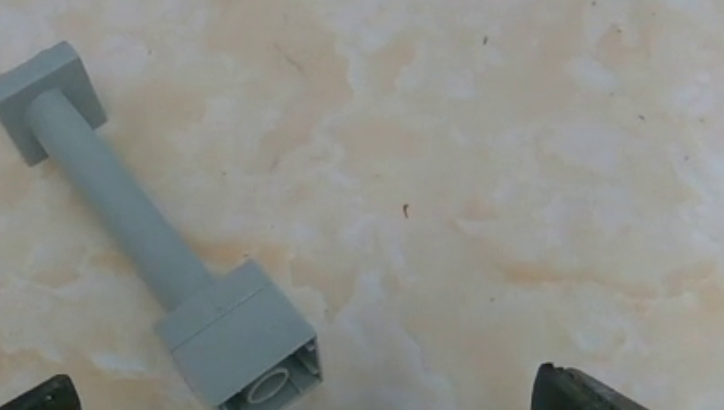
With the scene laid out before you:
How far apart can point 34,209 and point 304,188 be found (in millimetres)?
89

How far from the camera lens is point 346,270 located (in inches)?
9.25

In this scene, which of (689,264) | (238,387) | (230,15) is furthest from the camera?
(230,15)

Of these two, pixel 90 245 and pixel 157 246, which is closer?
pixel 157 246

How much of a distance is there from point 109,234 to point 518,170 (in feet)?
0.437

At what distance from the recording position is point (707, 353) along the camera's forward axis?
0.218 metres

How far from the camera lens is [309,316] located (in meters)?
0.226

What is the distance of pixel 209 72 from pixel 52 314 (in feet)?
0.346

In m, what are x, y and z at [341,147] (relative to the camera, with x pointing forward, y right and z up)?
(0.262, -0.007, 0.019)

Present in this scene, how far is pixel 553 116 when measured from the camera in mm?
268

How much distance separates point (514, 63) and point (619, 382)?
4.76 inches

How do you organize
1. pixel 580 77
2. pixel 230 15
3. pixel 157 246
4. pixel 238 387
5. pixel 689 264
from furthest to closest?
pixel 230 15 > pixel 580 77 > pixel 689 264 > pixel 157 246 > pixel 238 387

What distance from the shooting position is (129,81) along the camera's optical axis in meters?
0.281

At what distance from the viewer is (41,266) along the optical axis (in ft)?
0.778

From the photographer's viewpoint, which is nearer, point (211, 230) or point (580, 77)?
point (211, 230)

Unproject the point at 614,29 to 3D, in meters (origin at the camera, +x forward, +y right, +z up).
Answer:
(0.290, 0.090, 0.062)

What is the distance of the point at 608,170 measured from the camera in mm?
255

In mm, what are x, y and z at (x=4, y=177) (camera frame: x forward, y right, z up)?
(257, -122, 9)

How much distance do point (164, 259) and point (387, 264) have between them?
68mm

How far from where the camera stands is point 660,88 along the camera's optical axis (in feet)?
0.898

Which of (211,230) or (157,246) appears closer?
(157,246)

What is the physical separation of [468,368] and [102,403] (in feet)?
0.343

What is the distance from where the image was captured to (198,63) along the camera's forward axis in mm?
285
